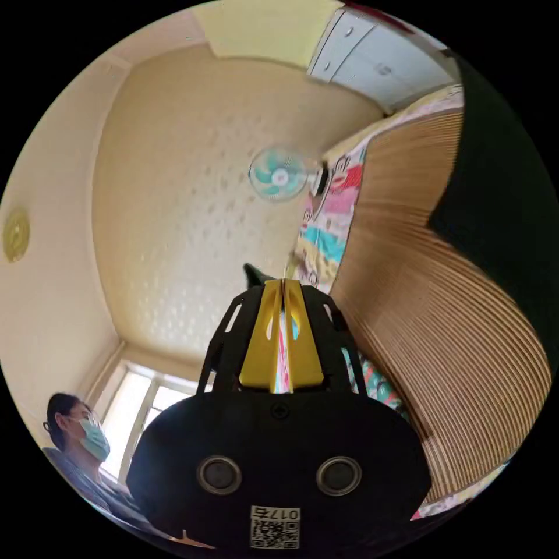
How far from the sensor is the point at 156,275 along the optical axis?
1453 mm

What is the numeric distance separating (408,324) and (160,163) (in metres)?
1.919

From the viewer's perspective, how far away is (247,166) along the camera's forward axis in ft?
3.558

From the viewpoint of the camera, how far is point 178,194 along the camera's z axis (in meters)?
1.138

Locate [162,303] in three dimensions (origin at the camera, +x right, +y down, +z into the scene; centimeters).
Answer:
(-134.7, 20.5, 159.8)

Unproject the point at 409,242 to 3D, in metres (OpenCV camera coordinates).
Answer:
(0.298, -0.097, 0.295)

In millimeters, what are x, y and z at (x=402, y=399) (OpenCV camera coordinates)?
(263, 242, 237)

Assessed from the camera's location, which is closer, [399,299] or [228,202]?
[399,299]

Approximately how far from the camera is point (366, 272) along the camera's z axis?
1.506 ft

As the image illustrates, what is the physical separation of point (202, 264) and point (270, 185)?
37.39 inches

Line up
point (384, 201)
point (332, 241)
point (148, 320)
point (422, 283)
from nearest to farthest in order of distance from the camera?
point (422, 283), point (384, 201), point (332, 241), point (148, 320)

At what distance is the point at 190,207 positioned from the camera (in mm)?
1202

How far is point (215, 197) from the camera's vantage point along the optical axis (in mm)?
1183

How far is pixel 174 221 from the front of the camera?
1242mm

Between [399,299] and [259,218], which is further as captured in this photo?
[259,218]

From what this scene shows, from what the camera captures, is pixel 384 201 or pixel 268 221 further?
pixel 268 221

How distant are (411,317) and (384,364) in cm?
13.6

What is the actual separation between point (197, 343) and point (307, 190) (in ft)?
6.857

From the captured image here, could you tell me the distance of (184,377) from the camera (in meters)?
1.870

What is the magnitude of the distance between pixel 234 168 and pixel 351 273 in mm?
1211

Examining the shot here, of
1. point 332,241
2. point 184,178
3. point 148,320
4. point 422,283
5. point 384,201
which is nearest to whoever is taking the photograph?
point 422,283

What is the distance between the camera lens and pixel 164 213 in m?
1.197

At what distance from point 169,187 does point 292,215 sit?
113.3cm
